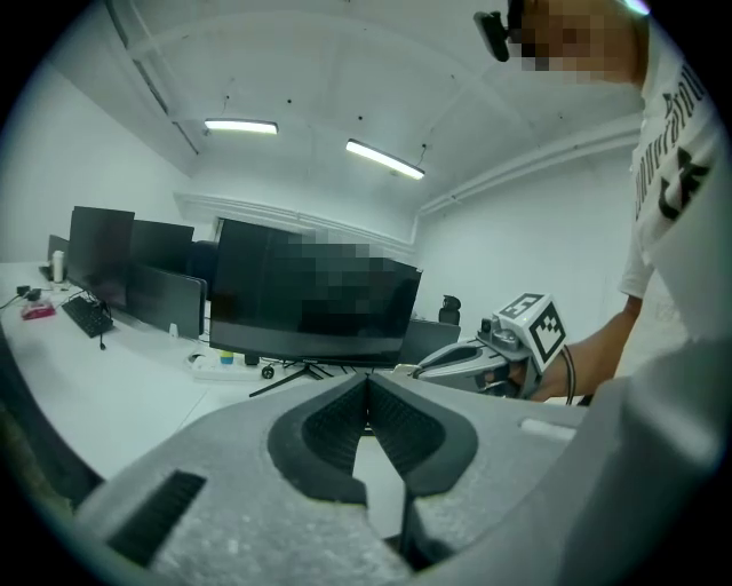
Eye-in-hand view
Tell me the distance from the viewpoint to the point at (445, 174). Use feet. 8.8 feet
depth from camera for the point at (435, 350)
Use feet. 2.6 feet
How much is the distance from the point at (405, 198) to the point at (435, 350)? Use feet. 12.0 feet
Which of the two, the point at (410, 397) or the point at (405, 198), is further from the camera? the point at (405, 198)
